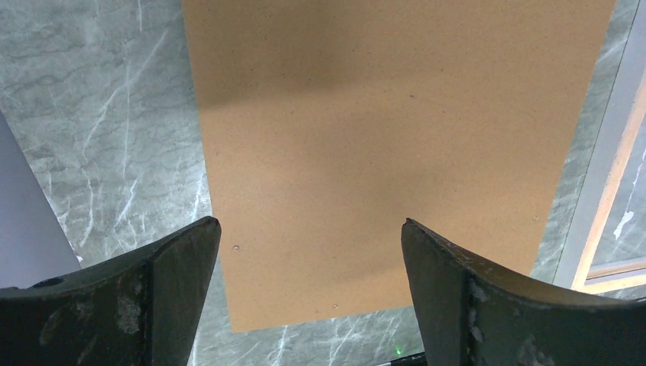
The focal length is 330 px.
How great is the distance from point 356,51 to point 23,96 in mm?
210

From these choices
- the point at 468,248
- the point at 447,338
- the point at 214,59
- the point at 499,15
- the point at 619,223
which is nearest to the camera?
the point at 447,338

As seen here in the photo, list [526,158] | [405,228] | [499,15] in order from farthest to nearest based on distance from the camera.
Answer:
[526,158]
[499,15]
[405,228]

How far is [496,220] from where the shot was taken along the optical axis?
0.304 meters

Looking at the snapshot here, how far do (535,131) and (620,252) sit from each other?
0.211 meters

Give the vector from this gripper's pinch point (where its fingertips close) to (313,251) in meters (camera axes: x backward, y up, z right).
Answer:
(-0.130, -0.039, -0.001)

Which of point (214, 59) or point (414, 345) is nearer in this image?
point (214, 59)

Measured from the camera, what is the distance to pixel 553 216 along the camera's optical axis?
320mm

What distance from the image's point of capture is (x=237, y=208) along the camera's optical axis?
25.1 centimetres

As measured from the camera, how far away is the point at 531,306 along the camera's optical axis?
57mm

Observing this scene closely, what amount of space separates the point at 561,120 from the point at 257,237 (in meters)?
0.271

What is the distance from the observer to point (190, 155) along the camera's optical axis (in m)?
0.231

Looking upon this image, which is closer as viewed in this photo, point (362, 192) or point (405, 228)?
point (405, 228)

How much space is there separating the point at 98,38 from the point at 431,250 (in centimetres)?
21.9

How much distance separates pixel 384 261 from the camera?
299 millimetres

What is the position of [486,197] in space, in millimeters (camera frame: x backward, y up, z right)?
(-291, -11, 146)

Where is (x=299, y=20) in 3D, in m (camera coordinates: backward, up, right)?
(-0.208, 0.105, -0.015)

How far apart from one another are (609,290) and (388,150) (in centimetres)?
33.7

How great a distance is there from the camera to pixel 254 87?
219 mm

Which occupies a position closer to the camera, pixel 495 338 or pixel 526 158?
pixel 495 338

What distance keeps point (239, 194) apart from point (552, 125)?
264 mm

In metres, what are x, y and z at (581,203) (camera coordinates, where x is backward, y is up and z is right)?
(-0.320, -0.018, 0.255)

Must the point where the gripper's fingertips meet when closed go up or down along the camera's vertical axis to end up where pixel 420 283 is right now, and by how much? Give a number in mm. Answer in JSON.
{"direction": "down", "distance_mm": 18}

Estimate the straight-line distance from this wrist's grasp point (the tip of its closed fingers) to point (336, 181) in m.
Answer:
0.111

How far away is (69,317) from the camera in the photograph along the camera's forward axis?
0.061 m

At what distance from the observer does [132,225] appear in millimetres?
244

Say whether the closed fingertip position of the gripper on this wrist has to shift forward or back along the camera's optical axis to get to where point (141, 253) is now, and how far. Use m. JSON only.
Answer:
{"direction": "back", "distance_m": 0.051}
